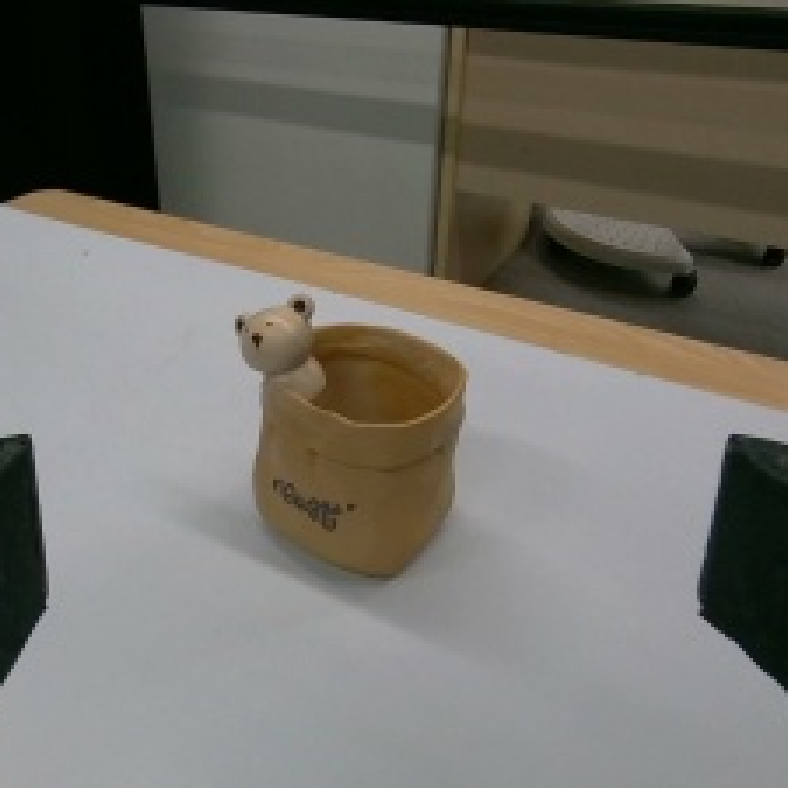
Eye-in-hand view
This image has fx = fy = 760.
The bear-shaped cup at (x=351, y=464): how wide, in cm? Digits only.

7.4

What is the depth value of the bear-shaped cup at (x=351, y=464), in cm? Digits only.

27.3

